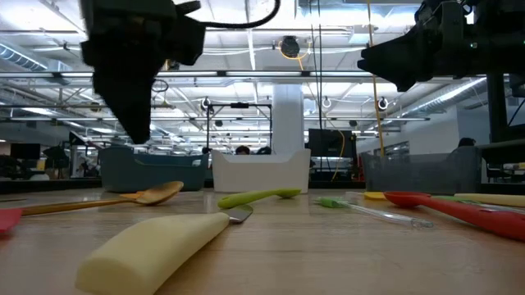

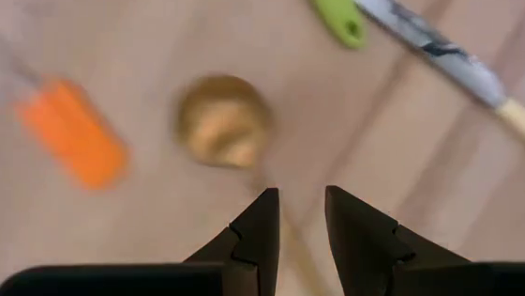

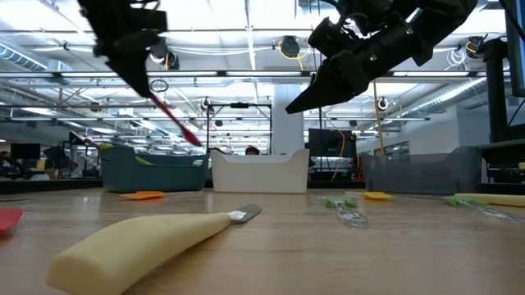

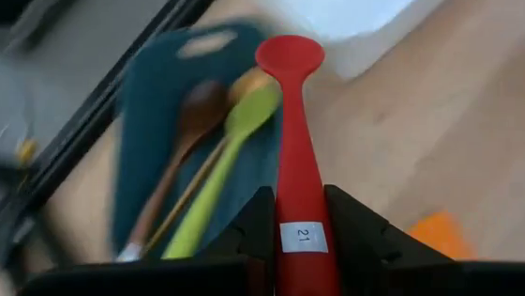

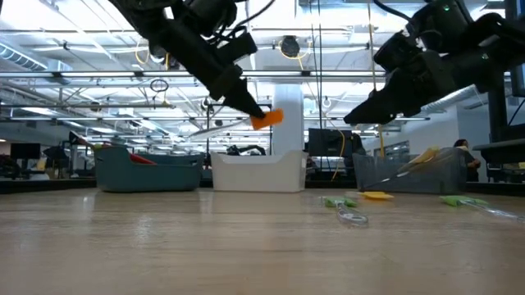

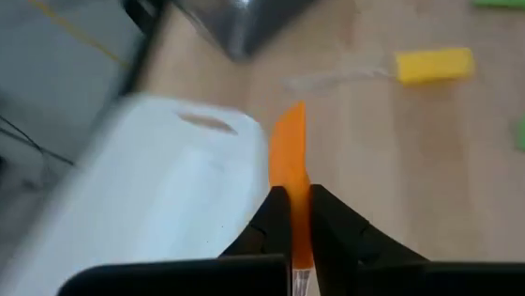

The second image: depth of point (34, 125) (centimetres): 16.6
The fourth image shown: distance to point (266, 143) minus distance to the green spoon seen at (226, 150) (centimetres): 4.0
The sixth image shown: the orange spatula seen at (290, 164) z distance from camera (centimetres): 10.6
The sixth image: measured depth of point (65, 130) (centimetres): 193.8
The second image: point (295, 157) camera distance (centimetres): 17.2
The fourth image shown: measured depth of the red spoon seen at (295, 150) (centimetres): 10.9
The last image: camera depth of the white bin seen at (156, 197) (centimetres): 27.9
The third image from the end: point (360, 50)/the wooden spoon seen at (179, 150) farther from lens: wooden spoon seen at (179, 150)
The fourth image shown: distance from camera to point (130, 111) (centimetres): 27.2
